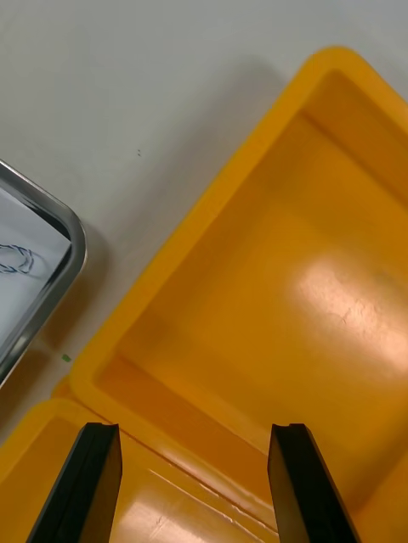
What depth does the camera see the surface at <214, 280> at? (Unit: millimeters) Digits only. 301
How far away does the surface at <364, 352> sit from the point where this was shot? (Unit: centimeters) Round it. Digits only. 32
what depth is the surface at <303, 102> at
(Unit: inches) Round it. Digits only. 9
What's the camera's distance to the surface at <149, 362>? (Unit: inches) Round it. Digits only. 12
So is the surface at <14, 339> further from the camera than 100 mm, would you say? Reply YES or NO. YES
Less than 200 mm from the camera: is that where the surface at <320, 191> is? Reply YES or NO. NO
